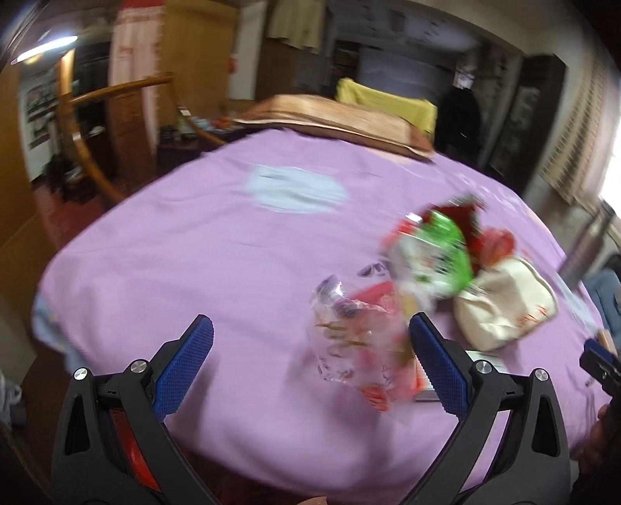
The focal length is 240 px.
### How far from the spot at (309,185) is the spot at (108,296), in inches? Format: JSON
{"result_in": 12.0}

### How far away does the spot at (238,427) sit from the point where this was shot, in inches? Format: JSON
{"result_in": 4.1}

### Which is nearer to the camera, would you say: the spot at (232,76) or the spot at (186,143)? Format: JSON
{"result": "spot at (186,143)"}

